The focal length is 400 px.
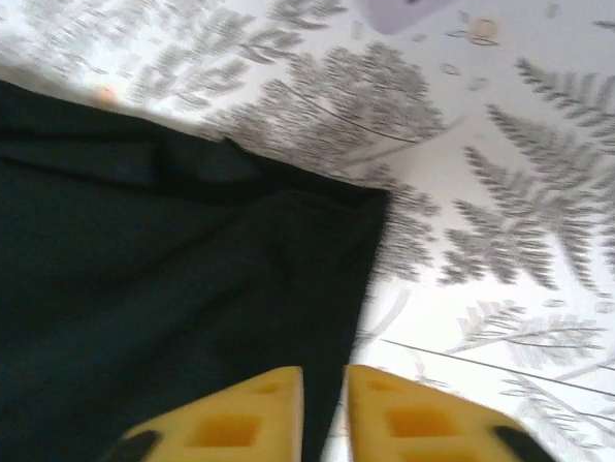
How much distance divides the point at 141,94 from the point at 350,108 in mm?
101

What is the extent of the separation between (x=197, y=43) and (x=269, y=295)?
0.12 m

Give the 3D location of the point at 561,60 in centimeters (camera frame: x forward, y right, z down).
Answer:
(14.6, 9.5, -6.4)

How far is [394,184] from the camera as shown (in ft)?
0.53

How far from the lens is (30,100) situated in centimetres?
20.1

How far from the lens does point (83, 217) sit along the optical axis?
0.621 ft

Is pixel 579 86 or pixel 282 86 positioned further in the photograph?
pixel 282 86

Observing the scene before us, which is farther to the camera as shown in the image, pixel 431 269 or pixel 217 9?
pixel 217 9

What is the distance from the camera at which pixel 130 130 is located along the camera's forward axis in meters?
0.19

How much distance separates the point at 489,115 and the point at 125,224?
161 mm

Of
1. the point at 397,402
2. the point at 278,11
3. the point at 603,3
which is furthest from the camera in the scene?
the point at 278,11

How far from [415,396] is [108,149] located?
6.87 inches

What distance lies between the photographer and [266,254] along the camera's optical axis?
165mm

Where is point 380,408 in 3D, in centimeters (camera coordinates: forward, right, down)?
(6.9, 1.3, 3.1)

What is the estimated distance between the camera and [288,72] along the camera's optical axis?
174 millimetres

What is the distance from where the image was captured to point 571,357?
14.4 cm

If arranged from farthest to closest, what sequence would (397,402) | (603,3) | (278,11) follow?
(278,11) → (603,3) → (397,402)

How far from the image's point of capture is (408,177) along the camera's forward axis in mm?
160

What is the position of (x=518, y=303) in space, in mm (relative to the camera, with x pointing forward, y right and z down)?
(149, 79, 27)

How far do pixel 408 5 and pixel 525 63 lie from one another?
0.169ft

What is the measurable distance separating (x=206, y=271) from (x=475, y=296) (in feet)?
0.35

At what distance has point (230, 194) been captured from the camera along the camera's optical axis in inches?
6.97

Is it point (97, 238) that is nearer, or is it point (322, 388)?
point (322, 388)
